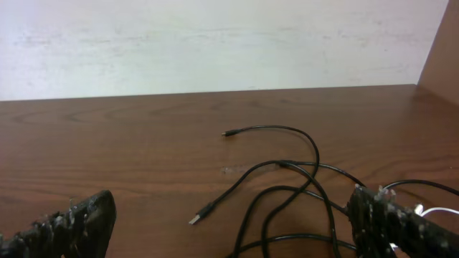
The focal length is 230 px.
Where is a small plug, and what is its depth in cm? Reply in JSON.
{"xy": [206, 210], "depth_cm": 29.2}
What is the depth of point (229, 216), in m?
0.29
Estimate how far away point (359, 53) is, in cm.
58.0
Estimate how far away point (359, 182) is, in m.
0.33
